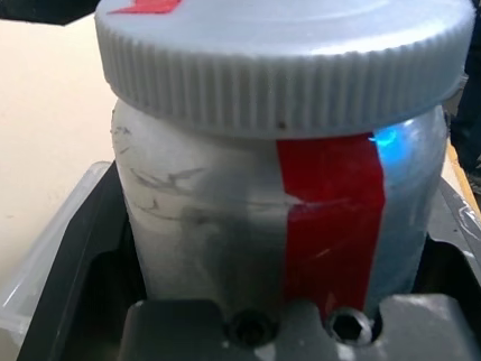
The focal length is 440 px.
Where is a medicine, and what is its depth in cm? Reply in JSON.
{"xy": [279, 84], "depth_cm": 5.6}
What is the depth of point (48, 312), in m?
0.071
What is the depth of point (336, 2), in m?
0.069
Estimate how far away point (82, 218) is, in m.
0.090
